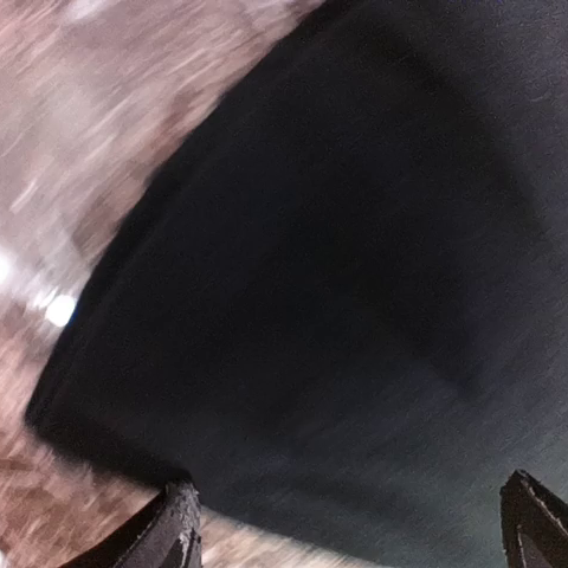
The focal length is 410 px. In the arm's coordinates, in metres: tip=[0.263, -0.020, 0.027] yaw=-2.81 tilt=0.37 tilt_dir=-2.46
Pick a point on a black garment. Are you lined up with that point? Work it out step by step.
Black garment: pixel (427, 269)
Where the gripper would land: (331, 460)
Gap right in the picture ≈ 0.026 m
Gap up in the picture ≈ 0.054 m
Picture right, in the arm's axes = (cos(yaw), sin(yaw)) = (cos(-2.81), sin(-2.81)) = (-0.946, -0.326)
Picture up, in the arm's axes = (-sin(yaw), cos(yaw)) = (0.326, -0.946)
Move = gap right × picture right + gap up × picture up = 0.026 × (-0.946, -0.326) + 0.054 × (0.326, -0.946) = (-0.007, -0.060) m
Target = tip + move = (0.263, -0.020) + (-0.007, -0.060) = (0.256, -0.080) m
Length of the move = √((-0.007)² + (-0.060)²) = 0.060 m
Lined up (within 0.02 m)? 0.060 ≥ 0.02, so no
